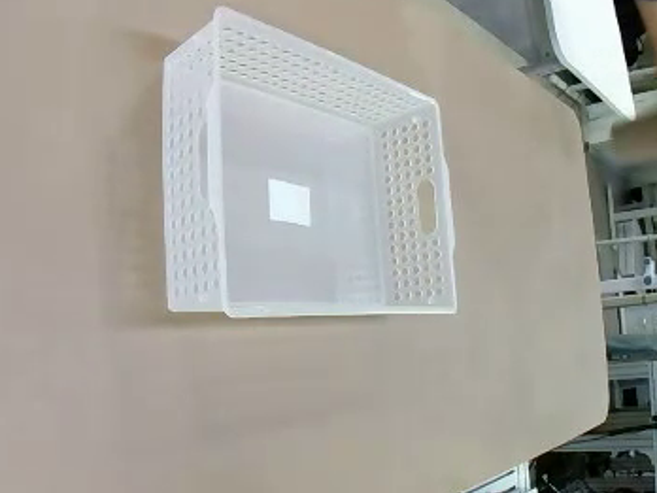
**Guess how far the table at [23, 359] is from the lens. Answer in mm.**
It's about 386 millimeters away.

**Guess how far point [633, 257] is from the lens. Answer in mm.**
It's about 3848 millimeters away.

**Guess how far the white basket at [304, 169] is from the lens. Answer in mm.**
It's about 609 millimeters away.

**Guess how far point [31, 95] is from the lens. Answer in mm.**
It's about 415 millimeters away.

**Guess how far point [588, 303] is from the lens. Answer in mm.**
It's about 1105 millimeters away.

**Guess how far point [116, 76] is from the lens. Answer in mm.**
It's about 470 millimeters away.

